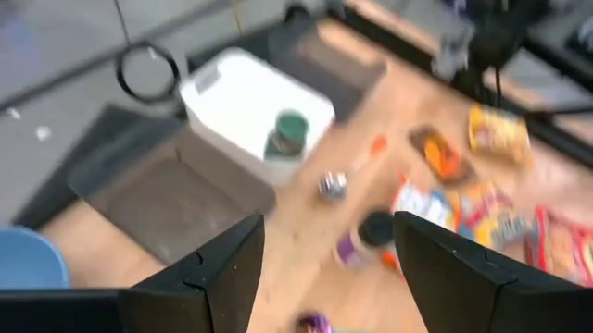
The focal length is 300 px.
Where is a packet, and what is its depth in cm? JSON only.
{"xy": [498, 137], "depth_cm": 57.9}
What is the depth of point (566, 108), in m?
0.604
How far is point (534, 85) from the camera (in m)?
0.781
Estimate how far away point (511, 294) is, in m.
0.055
